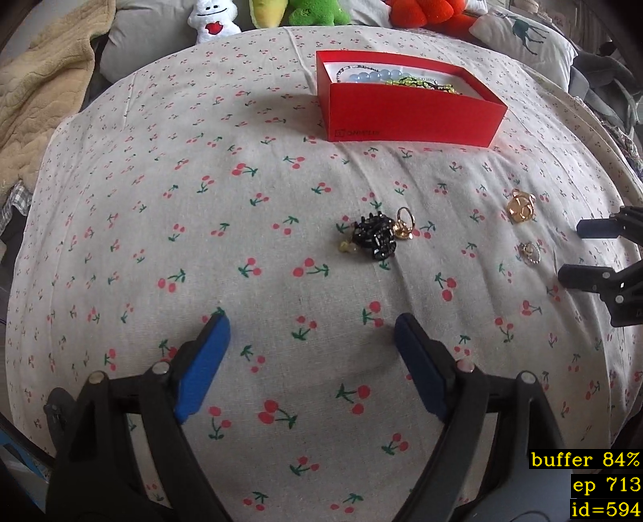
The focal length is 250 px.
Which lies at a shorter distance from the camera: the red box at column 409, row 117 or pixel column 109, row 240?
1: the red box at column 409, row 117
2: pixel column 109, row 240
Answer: 2: pixel column 109, row 240
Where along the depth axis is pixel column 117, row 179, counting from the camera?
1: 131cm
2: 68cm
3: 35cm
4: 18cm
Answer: 4: 18cm
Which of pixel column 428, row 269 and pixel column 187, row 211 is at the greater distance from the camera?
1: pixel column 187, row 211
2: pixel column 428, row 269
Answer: 1: pixel column 187, row 211
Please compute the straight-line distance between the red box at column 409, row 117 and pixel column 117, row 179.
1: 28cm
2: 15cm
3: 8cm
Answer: 1: 28cm
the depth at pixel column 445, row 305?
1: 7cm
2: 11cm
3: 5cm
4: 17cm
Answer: 2: 11cm
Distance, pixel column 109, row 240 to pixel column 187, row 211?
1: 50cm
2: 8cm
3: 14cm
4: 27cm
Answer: 2: 8cm
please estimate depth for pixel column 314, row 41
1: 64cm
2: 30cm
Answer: 2: 30cm
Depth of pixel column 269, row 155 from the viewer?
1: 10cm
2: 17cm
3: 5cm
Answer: 2: 17cm
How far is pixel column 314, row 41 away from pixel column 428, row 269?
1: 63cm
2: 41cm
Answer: 2: 41cm
